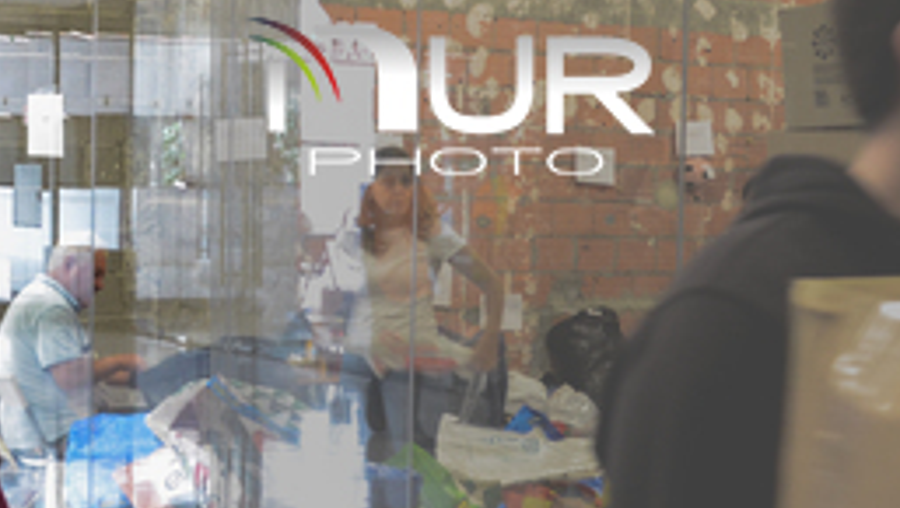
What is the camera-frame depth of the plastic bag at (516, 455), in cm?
415.2
